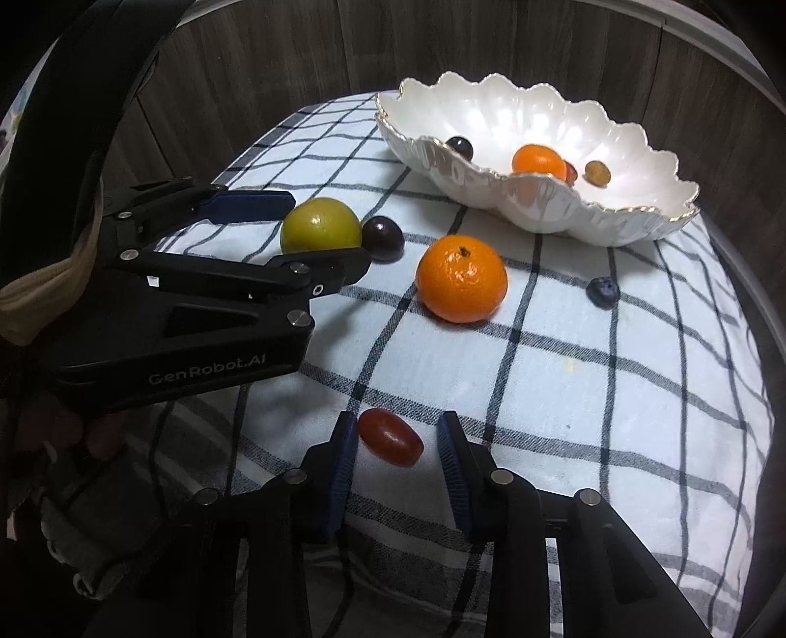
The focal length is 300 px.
What's the range from the camera to the small red tomato? Reply in plain English. -> Measured from the camera, the small red tomato is 11.7 centimetres away.
What is the real-world size of the small red tomato at its longest? Reply in plain English. -> The longest measurement of the small red tomato is around 3.1 centimetres.
